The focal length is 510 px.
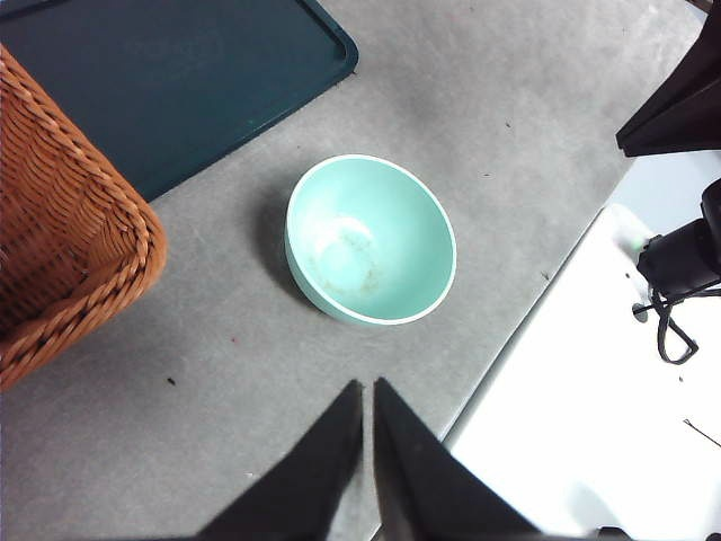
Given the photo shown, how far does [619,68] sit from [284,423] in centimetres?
59.2

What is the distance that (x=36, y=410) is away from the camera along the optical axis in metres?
0.270

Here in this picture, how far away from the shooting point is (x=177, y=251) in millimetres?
330

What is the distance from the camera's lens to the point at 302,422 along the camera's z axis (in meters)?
0.324

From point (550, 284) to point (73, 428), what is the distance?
37.7cm

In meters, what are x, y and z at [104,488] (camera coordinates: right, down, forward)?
(-0.139, 0.114, 0.270)

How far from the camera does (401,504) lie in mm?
82

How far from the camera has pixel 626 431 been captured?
427 millimetres

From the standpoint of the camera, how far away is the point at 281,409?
1.055ft

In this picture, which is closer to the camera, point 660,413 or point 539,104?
point 660,413

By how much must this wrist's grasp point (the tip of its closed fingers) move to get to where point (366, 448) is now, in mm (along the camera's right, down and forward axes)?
(-2, 86, 212)

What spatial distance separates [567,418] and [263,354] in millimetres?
246

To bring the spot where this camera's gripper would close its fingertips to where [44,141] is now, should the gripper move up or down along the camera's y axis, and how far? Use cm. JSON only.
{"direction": "up", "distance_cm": 9.8}

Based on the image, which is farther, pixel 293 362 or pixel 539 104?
pixel 539 104

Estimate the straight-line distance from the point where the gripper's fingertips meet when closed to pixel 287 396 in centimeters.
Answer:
21.6

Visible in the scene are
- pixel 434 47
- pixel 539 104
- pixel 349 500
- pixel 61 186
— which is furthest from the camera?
pixel 539 104

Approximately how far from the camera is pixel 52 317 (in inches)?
9.42

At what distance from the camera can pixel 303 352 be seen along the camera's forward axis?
1.121 feet

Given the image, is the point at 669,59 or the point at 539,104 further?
the point at 669,59

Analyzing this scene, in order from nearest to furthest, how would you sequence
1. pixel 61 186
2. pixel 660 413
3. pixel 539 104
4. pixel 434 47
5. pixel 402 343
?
pixel 61 186 < pixel 402 343 < pixel 660 413 < pixel 434 47 < pixel 539 104

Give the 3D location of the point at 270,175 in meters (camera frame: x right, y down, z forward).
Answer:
(-0.073, -0.071, 0.380)

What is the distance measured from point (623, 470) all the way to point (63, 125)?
455 millimetres

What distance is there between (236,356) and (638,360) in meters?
0.356

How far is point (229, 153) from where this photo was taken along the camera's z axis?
14.59 inches

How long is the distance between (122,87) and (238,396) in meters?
0.224

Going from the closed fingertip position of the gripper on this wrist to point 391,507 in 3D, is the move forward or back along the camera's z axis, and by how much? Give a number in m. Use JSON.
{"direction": "back", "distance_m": 0.030}

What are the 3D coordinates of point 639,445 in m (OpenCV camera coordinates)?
(0.224, 0.145, 0.426)
